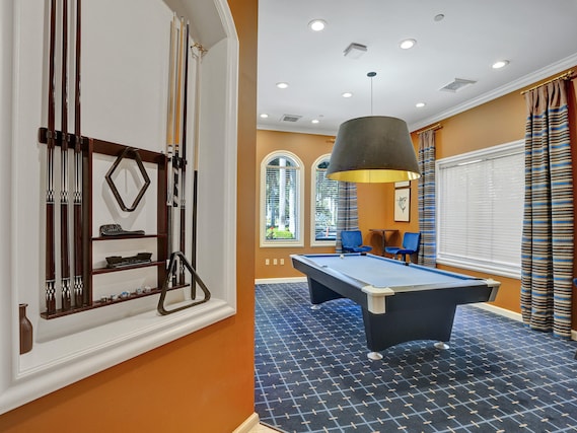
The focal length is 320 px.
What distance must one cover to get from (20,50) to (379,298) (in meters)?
2.50

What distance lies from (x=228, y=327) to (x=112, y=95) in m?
1.27

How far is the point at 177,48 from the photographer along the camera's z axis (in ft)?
5.49

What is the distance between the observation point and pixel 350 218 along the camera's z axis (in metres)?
6.37

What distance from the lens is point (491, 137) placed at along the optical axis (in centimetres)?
451

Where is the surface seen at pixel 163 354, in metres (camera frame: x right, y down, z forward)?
(-0.54, 0.59, 1.35)

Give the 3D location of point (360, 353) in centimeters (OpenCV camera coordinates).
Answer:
(69, 131, 306)

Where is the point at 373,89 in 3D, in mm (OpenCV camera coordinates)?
(1186, -1769, 4448)

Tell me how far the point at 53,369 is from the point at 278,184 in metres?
5.51

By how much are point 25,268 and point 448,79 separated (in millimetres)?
4612

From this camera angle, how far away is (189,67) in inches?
68.8

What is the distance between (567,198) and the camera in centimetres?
349

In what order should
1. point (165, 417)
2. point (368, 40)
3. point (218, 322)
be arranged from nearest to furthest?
1. point (165, 417)
2. point (218, 322)
3. point (368, 40)

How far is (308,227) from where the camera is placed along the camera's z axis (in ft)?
21.0

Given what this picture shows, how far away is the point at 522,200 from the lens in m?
4.17

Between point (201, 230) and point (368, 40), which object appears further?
point (368, 40)

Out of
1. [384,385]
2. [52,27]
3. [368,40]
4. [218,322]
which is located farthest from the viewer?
[368,40]

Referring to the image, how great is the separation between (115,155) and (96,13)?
59 centimetres

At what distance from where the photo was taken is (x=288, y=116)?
18.3 feet

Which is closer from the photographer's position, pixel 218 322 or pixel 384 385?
pixel 218 322

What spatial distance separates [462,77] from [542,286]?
2.66 meters

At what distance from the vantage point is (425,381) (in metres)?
2.55

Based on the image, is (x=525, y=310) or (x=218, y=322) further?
(x=525, y=310)
